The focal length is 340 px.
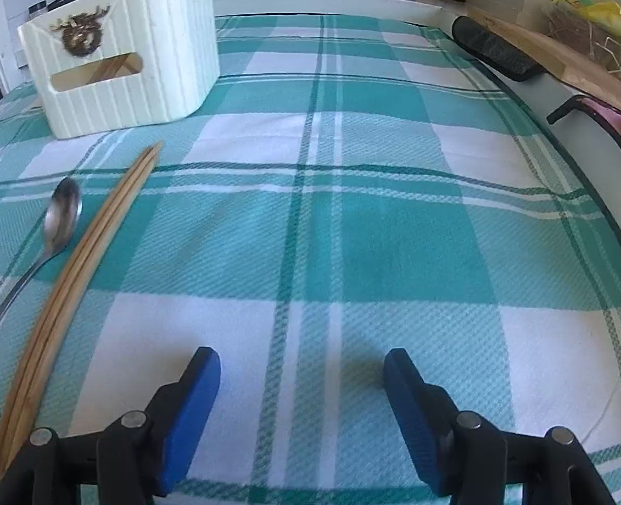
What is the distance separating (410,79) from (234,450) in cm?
35.5

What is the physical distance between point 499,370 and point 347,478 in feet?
0.248

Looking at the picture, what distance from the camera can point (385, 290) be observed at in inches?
5.70

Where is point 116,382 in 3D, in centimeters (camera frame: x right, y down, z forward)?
(-7.7, 5.2, 11.2)

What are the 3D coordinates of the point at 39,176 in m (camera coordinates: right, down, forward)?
(-0.219, -0.065, 0.204)

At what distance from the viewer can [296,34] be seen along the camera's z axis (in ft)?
1.425

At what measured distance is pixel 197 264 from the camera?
150 mm

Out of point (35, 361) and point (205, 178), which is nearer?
point (35, 361)

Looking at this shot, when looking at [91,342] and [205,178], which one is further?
[205,178]

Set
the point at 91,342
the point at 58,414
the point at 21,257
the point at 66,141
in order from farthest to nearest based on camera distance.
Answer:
the point at 66,141
the point at 21,257
the point at 91,342
the point at 58,414

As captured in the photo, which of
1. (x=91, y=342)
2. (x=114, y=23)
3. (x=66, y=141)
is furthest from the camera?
(x=66, y=141)

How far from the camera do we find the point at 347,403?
11.3 centimetres

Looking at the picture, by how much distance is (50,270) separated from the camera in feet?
0.476

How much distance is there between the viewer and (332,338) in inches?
5.12

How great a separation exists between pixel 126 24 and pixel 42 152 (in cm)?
14.9

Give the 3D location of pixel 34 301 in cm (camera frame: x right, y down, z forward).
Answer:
(-14.4, 2.5, 13.1)

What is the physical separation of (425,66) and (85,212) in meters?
0.387

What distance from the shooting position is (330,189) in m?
0.188

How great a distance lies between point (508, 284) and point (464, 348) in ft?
0.153

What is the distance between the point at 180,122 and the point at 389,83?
0.202 meters

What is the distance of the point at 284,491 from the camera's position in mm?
91

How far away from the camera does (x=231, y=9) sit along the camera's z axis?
518 mm

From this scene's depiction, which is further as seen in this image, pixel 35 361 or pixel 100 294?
pixel 100 294
